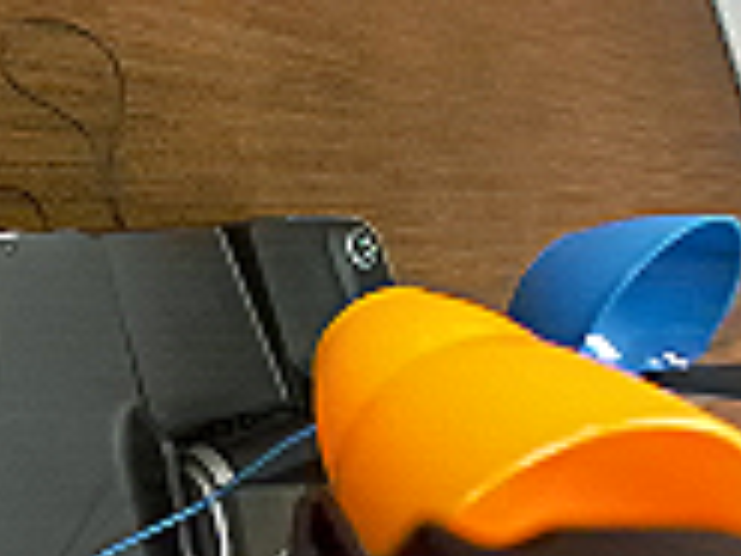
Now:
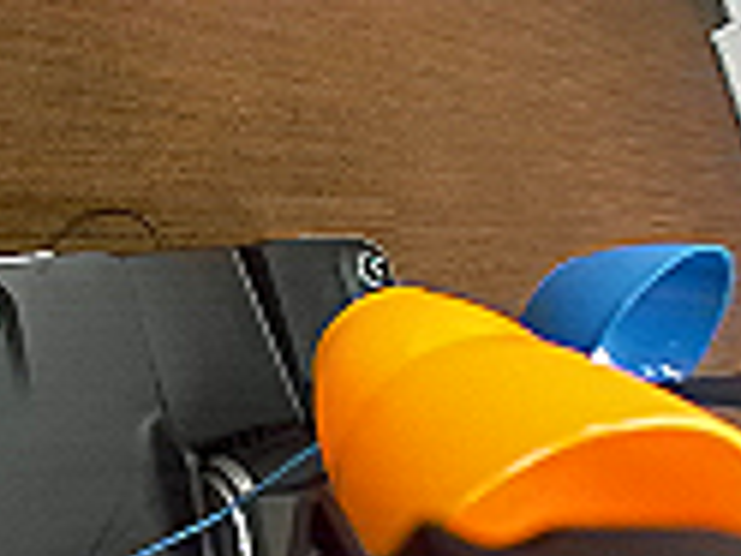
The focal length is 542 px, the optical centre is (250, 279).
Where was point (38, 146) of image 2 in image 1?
[13, 119]
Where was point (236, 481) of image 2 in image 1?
[212, 469]
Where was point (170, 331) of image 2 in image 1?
[149, 314]
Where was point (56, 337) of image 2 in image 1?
[25, 321]
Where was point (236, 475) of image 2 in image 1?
[213, 463]
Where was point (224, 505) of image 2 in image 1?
[200, 495]
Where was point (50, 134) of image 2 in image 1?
[26, 107]
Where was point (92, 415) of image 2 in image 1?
[63, 403]
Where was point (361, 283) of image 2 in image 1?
[349, 260]
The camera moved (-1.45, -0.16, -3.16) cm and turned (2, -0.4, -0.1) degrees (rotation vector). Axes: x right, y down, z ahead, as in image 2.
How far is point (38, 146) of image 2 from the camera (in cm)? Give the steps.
In image 1: (13, 119)
Lens distortion: small
With the camera's turn undone = (13, 119) rotated by (-2, 0.4, 0.1) degrees = (20, 139)
Disparity in x = 20 - 38 = -18 px
Pixels from centre = 20 - 250 = -230 px
Depth = (focal length × move right - pixels from centre × move ahead) / disparity = (542 × (-1.45) - (-230) × (-3.16)) / (-18) = (-785.9 - 726.8) / (-18) = -1512.7 / (-18) = 84.0 cm
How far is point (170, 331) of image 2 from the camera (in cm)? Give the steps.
In image 1: (149, 314)
Lens distortion: small
With the camera's turn undone = (149, 314) rotated by (-2, 0.4, 0.1) degrees = (153, 333)
Disparity in x = 153 - 170 = -17 px
Pixels from centre = 153 - 250 = -97 px
Depth = (focal length × move right - pixels from centre × move ahead) / disparity = (542 × (-1.45) - (-97) × (-3.16)) / (-17) = (-785.9 - 306.52) / (-17) = -1092.42 / (-17) = 64.3 cm
